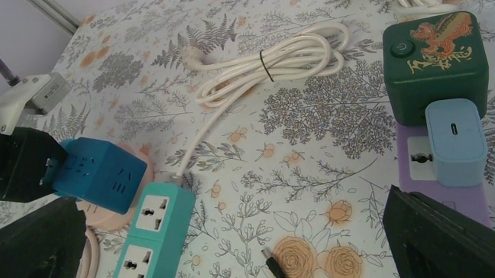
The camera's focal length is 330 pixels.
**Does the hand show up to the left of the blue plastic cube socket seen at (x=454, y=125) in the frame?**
yes

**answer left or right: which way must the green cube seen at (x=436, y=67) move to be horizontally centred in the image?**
left

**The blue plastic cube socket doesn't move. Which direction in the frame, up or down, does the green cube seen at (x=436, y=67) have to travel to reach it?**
down

